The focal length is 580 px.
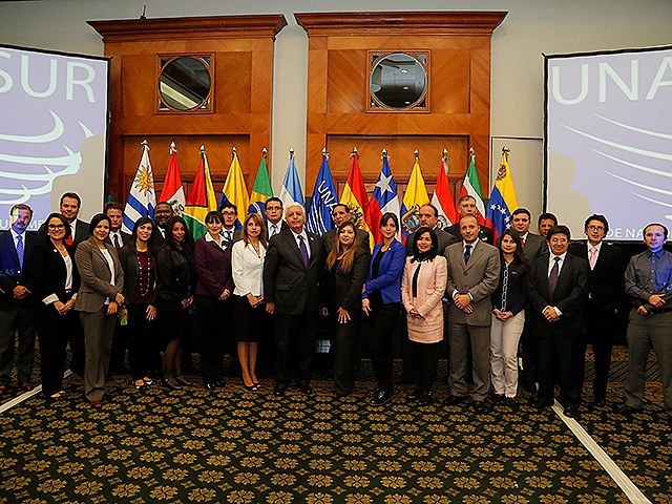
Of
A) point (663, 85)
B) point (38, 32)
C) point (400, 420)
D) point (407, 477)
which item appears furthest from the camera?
point (38, 32)

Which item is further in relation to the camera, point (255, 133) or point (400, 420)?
point (255, 133)

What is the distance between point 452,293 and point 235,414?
175 cm

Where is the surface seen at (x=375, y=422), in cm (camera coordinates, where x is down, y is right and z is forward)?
(113, 26, 381)

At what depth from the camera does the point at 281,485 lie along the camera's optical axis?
288 centimetres

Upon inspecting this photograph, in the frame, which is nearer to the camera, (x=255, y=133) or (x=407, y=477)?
(x=407, y=477)

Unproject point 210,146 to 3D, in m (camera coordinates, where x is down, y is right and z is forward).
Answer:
(-1.37, -1.63, 7.49)

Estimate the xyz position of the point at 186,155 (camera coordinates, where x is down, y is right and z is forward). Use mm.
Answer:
(-1249, -1946, 7516)

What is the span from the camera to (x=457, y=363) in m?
4.26

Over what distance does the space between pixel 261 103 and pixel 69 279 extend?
12.7 ft

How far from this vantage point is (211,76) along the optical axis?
292 inches

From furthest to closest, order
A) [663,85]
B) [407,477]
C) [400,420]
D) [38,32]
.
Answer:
1. [38,32]
2. [663,85]
3. [400,420]
4. [407,477]

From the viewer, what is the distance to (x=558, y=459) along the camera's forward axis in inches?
129

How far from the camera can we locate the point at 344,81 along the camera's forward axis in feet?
23.9

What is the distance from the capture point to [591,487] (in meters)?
2.93

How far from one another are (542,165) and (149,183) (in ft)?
15.5

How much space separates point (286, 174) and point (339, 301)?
2.76 metres

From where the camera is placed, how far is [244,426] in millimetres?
3680

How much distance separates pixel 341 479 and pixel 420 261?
1781 millimetres

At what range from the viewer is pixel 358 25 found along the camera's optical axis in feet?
23.7

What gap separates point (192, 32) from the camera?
24.4 feet

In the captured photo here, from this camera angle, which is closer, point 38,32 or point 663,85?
point 663,85

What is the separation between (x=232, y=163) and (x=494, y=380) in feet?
13.0
